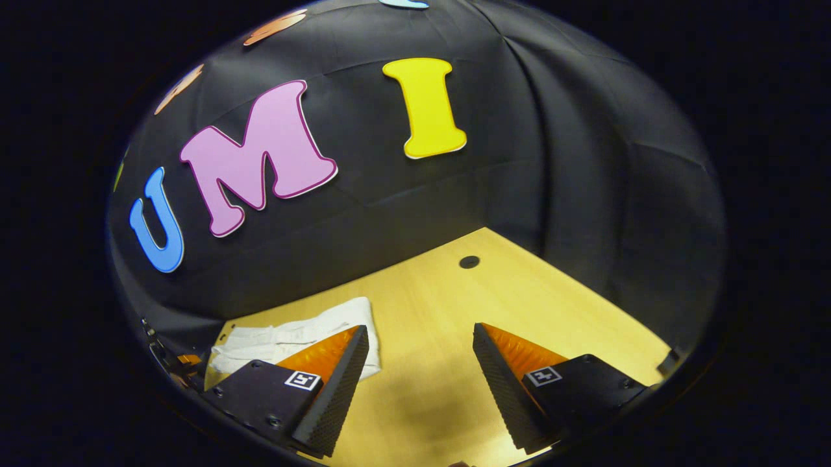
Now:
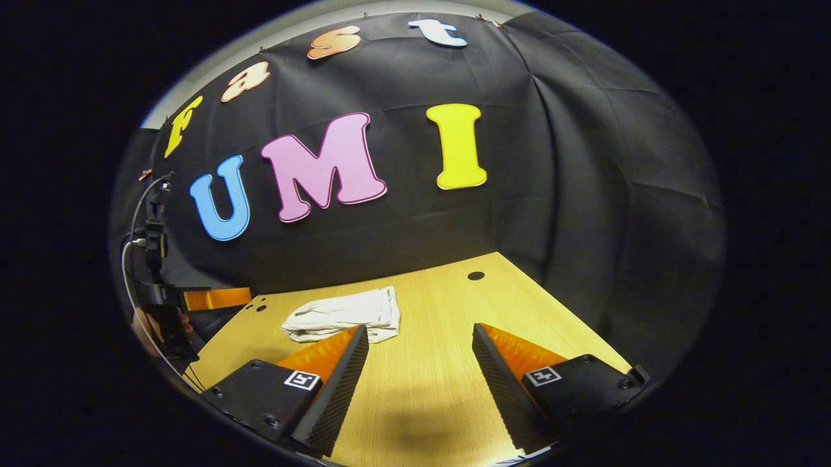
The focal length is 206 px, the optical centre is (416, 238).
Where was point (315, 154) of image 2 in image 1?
[239, 142]
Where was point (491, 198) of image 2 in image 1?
[473, 165]
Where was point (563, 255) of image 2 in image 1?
[561, 224]
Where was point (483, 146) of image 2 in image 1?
[459, 105]
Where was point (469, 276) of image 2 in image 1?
[460, 264]
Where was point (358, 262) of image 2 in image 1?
[322, 268]
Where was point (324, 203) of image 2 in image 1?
[260, 203]
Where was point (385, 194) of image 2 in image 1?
[337, 175]
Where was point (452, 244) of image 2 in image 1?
[432, 226]
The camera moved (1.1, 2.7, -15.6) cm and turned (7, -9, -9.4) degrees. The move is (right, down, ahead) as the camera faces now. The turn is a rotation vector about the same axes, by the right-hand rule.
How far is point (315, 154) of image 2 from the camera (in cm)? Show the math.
In image 1: (239, 142)
Lens distortion: too large to triangulate
Depth ≈ 52.8 cm
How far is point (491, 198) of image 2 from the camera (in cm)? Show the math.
In image 1: (473, 165)
Lens distortion: too large to triangulate
Depth ≈ 69.1 cm
